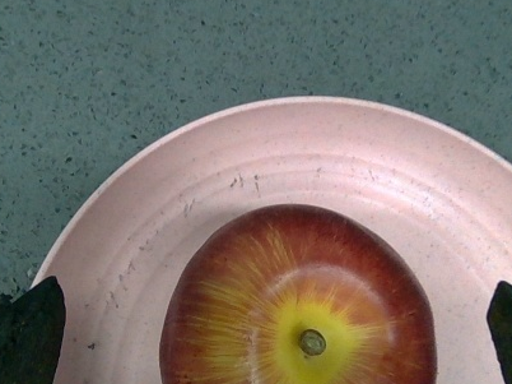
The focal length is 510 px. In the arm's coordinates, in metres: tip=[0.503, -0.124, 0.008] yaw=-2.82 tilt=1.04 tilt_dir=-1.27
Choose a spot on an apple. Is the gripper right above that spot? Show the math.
Apple: at (299, 360)
Going straight down, the gripper lands at: (261, 328)
Offset right in the picture ≈ 0.009 m
Offset up in the picture ≈ -0.007 m
Picture right, in the arm's axes = (cos(yaw), sin(yaw)) = (cos(-2.82), sin(-2.82)) = (-0.949, -0.316)
Picture up, in the arm's axes = (-sin(yaw), cos(yaw)) = (0.316, -0.949)
Move = offset right × picture right + offset up × picture up = 0.009 × (-0.949, -0.316) + (-0.007) × (0.316, -0.949) = (-0.011, 0.004) m
New position = tip + move = (0.503, -0.124) + (-0.011, 0.004) = (0.492, -0.120) m
Distance to move = √((-0.011)² + 0.004²) = 0.012 m
Lined up (within 0.02 m)? 0.012 < 0.02, so yes
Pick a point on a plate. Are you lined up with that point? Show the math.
Plate: at (473, 226)
Going straight down, the gripper lands at: (261, 328)
Offset right in the picture ≈ 0.096 m
Offset up in the picture ≈ 0.062 m
Picture right, in the arm's axes = (cos(yaw), sin(yaw)) = (cos(-2.82), sin(-2.82)) = (-0.949, -0.316)
Picture up, in the arm's axes = (-sin(yaw), cos(yaw)) = (0.316, -0.949)
Move = offset right × picture right + offset up × picture up = 0.096 × (-0.949, -0.316) + 0.062 × (0.316, -0.949) = (-0.072, -0.089) m
New position = tip + move = (0.503, -0.124) + (-0.072, -0.089) = (0.431, -0.213) m
Distance to move = √((-0.072)² + (-0.089)²) = 0.114 m
Lined up (within 0.02 m)? 0.114 ≥ 0.02, so no
